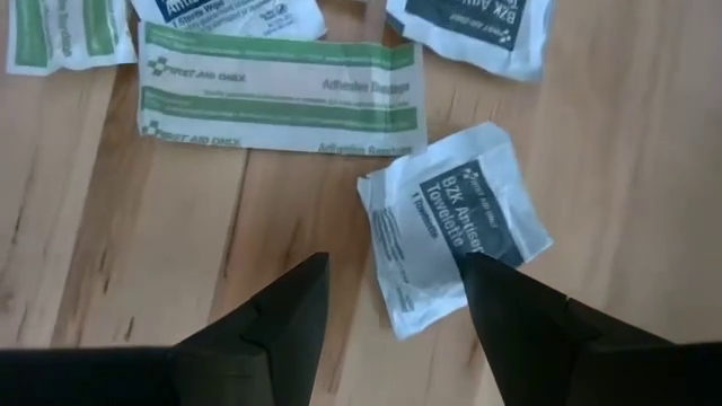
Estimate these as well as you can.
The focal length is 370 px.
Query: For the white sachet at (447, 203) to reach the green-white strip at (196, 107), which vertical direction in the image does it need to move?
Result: up
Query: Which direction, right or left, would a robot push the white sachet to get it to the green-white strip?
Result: left
